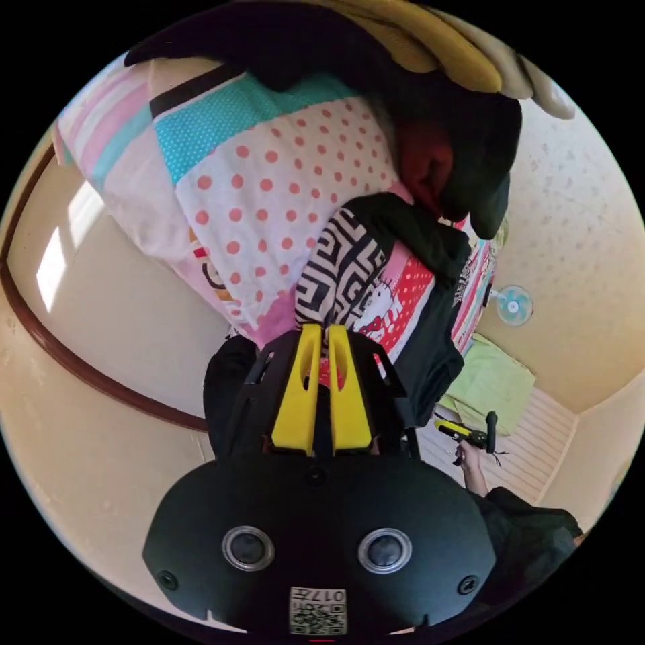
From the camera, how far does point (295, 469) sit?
0.155 ft

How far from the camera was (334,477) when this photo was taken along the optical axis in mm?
46
